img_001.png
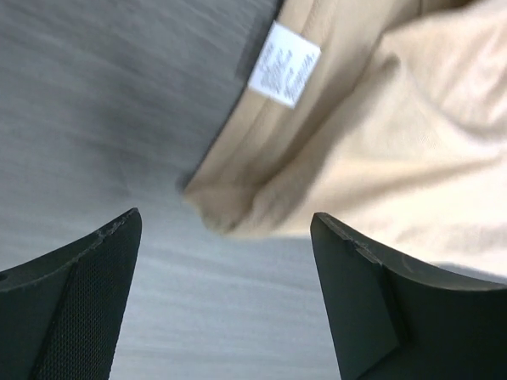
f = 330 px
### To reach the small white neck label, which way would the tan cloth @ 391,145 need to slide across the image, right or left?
Left

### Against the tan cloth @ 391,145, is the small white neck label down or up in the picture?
Up

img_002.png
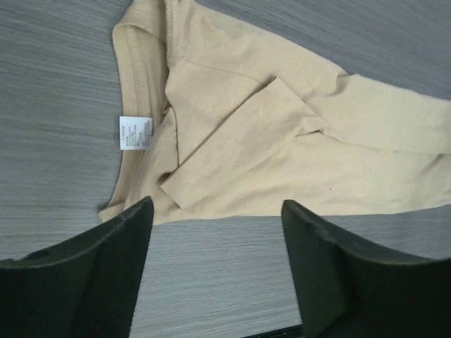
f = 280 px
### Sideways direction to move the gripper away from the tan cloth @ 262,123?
Left

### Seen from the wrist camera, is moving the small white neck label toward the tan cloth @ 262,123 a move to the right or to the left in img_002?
Right

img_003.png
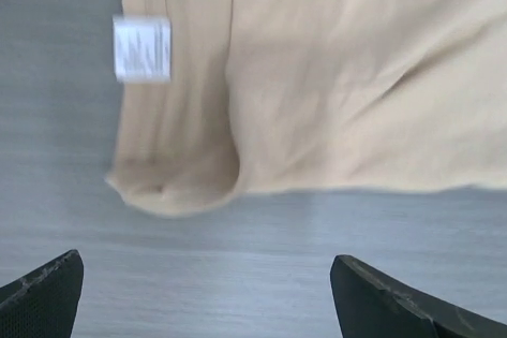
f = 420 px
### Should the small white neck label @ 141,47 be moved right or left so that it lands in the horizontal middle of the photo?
Right

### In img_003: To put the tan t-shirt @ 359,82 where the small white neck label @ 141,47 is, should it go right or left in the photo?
Left

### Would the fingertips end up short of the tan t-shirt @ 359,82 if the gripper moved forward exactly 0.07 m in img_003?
Yes

